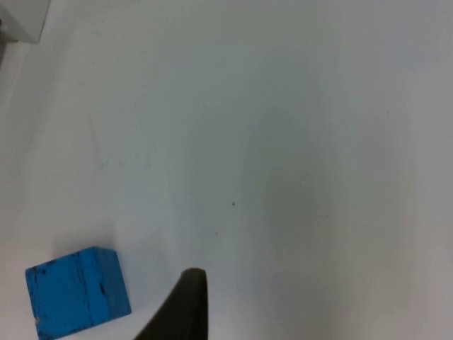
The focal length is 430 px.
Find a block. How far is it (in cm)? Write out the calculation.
Pixel: (76, 290)
Edges: (32, 306), (123, 276)
Size in pixels = sqrt((123 - 32)^2 + (306 - 276)^2) = 96 px
Real size ≈ 6.6 cm
Distance = focal length * real size / size in pixels = 430 * 6.6 / 96 = 29.6 cm
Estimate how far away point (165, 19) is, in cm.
38.6
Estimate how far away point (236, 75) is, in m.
0.369
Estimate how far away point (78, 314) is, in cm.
28.1
